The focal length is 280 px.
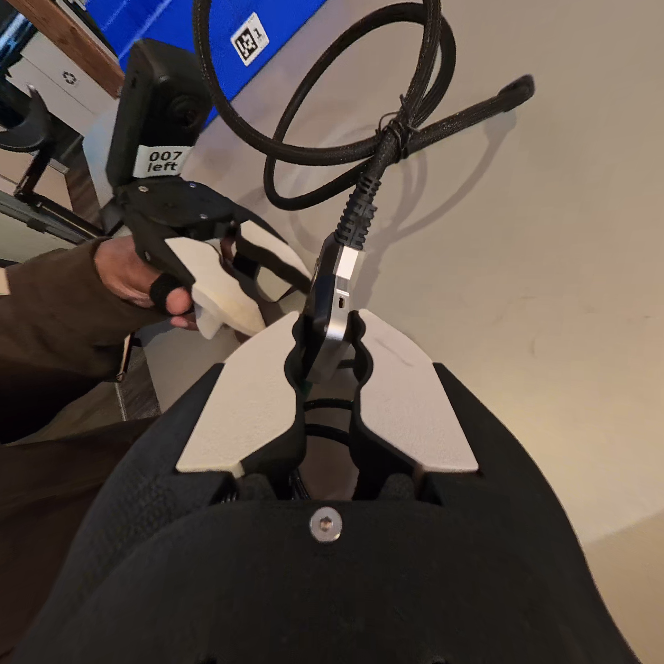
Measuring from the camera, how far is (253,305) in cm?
18.3

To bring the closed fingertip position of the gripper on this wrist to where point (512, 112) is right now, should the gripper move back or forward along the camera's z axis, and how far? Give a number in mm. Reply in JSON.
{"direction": "forward", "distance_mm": 83}

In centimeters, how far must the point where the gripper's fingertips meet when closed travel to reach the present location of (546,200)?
18.9

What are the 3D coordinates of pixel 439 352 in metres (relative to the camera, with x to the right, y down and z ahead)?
(0.080, 0.015, 0.206)

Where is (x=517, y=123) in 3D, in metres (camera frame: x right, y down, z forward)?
(0.149, -0.167, 0.223)

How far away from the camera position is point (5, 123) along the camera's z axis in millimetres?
3132

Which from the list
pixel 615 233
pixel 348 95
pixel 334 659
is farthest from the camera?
pixel 348 95

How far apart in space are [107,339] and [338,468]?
24.4 cm

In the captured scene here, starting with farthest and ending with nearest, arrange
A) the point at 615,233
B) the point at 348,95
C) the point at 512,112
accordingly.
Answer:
the point at 348,95 → the point at 512,112 → the point at 615,233

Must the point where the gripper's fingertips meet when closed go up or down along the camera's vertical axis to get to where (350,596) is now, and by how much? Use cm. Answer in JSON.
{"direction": "down", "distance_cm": 4.8}

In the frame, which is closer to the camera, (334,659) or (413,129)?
(334,659)

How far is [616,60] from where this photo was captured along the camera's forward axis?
206 mm

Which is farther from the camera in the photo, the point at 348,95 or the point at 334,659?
the point at 348,95

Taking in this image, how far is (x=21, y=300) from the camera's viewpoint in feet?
0.755

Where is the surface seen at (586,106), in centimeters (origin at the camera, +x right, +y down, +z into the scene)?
(18.9, -16.7, 20.7)

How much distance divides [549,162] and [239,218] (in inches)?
9.56

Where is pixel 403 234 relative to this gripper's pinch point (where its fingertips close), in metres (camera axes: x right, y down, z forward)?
(0.062, -0.075, 0.094)

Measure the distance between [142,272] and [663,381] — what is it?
35.4 cm

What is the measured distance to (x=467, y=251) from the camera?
21.5cm

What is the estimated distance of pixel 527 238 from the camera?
0.201 meters

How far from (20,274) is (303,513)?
1.062ft

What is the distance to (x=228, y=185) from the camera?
339 mm

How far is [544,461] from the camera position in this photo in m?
0.169

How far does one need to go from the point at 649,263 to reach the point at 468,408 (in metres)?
0.195

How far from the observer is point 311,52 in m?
0.337

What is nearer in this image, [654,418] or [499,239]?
[654,418]

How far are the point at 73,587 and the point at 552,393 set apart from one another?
0.732 feet
